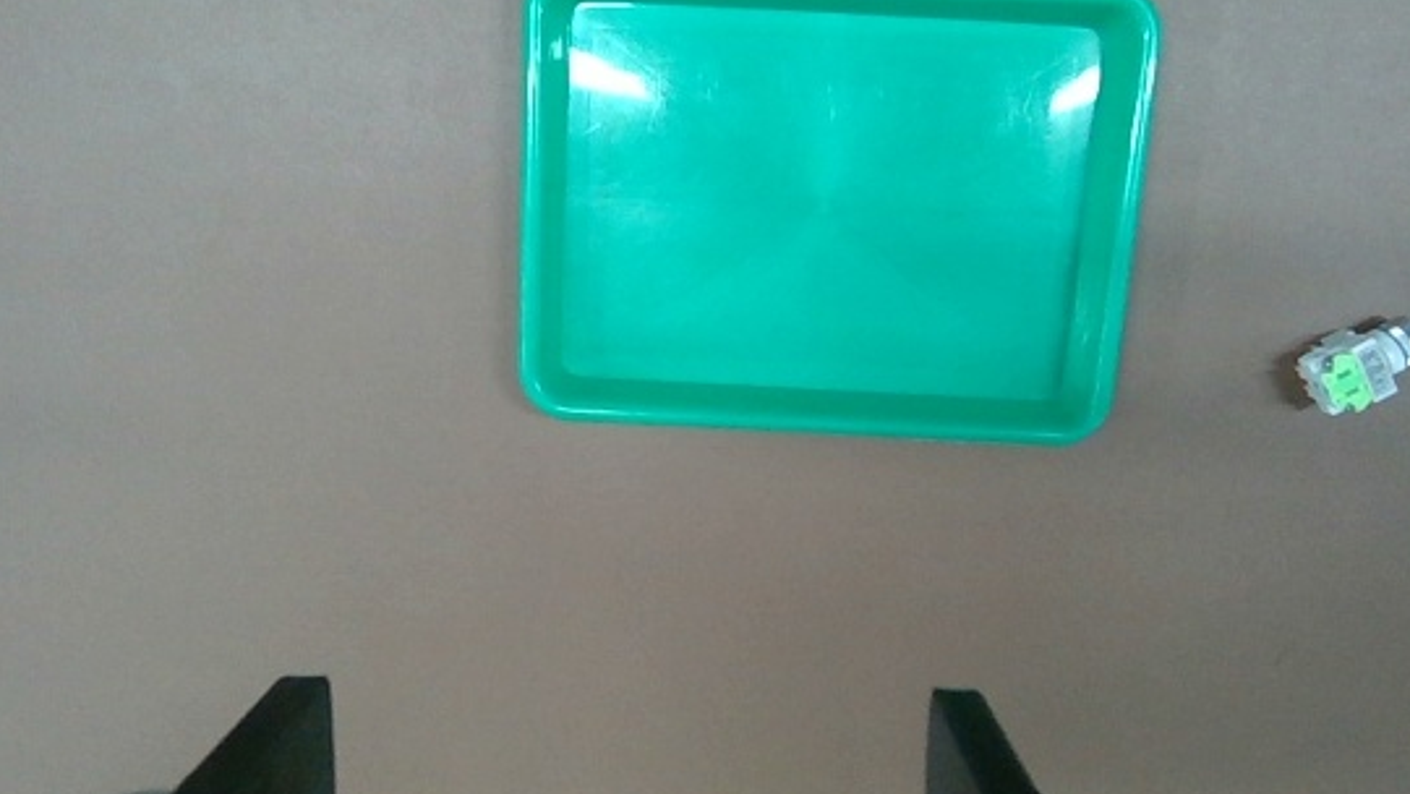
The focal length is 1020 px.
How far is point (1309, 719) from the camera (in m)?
0.64
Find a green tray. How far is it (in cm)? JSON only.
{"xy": [544, 197], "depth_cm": 56.3}
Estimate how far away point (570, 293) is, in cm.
58.9
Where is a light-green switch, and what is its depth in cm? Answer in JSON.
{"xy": [1359, 372], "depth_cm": 56.7}
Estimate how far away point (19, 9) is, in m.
0.56
